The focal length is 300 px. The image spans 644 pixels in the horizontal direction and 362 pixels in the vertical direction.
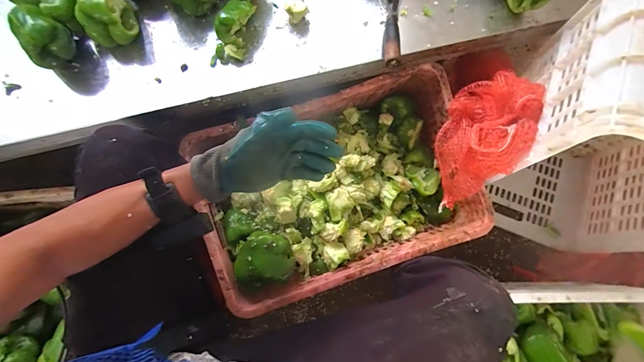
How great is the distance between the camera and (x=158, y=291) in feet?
1.493

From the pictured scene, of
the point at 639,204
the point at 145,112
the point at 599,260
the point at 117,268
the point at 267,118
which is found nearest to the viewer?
the point at 267,118

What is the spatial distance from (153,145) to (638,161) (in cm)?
97.4

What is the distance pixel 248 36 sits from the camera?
20.65 inches

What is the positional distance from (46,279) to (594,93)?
0.692 metres

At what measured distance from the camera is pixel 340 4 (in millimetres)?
540

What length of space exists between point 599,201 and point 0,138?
3.933 ft

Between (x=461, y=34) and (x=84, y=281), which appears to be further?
(x=461, y=34)

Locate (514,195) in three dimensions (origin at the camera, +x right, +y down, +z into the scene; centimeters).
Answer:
(52.5, 3.9, 82.1)

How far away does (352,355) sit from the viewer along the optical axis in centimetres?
38.2

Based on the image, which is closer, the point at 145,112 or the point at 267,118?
the point at 267,118

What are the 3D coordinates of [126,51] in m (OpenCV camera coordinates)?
(-0.330, -0.219, 0.510)

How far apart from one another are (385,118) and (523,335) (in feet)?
1.666

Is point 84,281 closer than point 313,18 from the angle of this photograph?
Yes

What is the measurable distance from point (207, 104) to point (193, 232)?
8.63 inches

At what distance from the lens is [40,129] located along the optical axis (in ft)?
1.537

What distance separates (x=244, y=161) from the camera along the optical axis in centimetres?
38.8

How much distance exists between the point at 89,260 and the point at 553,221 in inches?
39.31

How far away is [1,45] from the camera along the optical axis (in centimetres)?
49.2

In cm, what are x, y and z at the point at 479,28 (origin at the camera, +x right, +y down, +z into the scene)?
(27.2, -26.5, 52.3)

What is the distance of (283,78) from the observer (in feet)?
1.663

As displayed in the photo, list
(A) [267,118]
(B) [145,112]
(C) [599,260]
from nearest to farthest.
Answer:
(A) [267,118]
(B) [145,112]
(C) [599,260]

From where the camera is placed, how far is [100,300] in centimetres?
40.9
